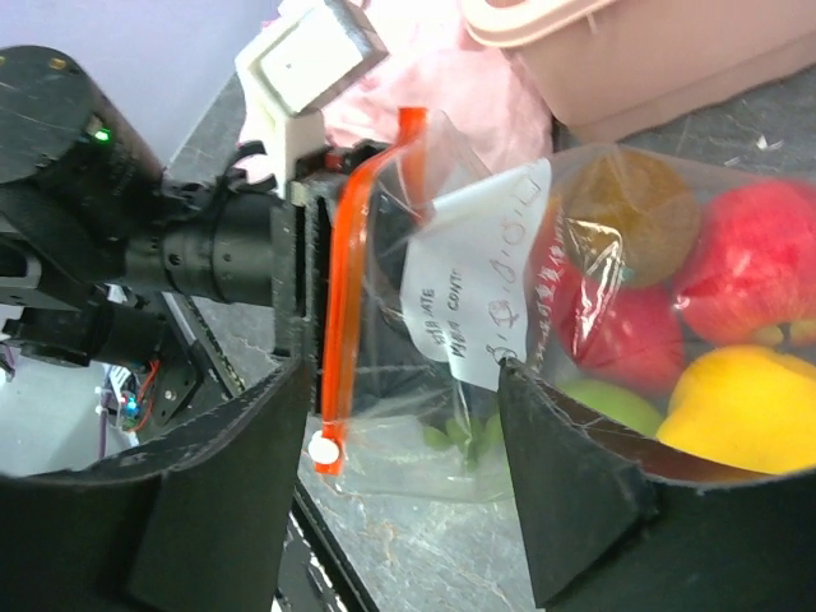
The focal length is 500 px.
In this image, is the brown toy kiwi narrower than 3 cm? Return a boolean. false
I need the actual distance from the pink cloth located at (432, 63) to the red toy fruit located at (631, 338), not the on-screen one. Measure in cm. 26 cm
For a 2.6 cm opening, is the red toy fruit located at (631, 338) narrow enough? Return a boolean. false
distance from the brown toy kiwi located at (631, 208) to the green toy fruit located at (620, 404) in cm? 8 cm
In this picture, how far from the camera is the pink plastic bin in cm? 25 cm
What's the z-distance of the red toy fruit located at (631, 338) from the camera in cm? 21 cm
